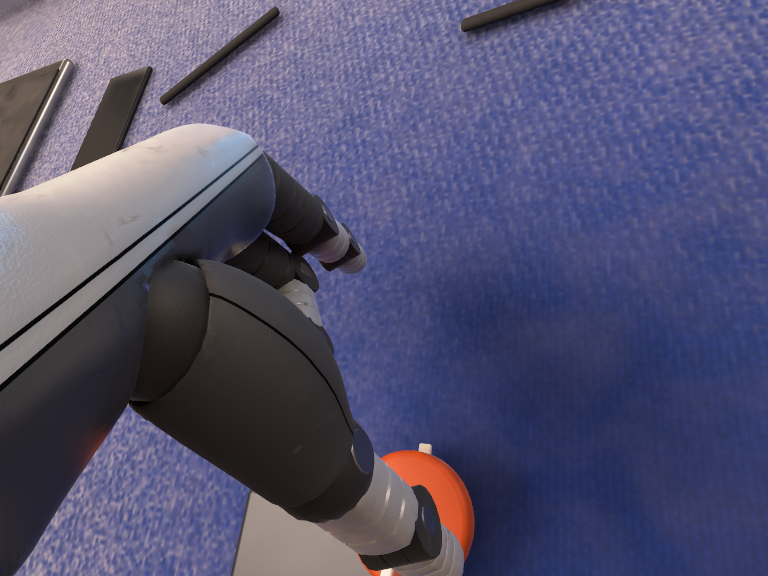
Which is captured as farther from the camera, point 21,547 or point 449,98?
point 449,98

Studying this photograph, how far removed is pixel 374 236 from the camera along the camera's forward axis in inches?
14.83

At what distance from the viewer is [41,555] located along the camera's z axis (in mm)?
389

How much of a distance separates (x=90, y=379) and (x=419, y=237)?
296 millimetres

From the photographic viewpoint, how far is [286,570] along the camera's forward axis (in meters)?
0.29

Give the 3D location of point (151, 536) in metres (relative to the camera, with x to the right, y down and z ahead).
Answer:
(-0.173, 0.185, 0.353)

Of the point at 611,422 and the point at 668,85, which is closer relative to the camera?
the point at 611,422

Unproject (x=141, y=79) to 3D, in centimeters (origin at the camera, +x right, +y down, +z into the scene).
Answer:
(-31.8, -27.4, 62.3)

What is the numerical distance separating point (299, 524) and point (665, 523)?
0.672 ft

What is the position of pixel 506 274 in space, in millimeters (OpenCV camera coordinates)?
(82, -9, 319)

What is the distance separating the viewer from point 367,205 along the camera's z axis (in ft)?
1.29

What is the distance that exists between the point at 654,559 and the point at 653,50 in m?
0.33

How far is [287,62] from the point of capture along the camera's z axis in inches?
20.37

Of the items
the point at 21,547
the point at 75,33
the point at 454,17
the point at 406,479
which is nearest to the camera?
the point at 21,547

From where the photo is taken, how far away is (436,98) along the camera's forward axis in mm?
407

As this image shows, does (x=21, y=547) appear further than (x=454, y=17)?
No

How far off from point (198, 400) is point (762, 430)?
26.6cm

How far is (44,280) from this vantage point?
0.252 ft

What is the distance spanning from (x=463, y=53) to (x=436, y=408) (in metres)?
0.31

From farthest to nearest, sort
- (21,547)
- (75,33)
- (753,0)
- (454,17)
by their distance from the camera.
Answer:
(75,33), (454,17), (753,0), (21,547)

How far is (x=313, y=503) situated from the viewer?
0.420 ft

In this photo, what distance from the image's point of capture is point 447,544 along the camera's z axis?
0.580ft

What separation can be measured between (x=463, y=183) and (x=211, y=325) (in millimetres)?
294
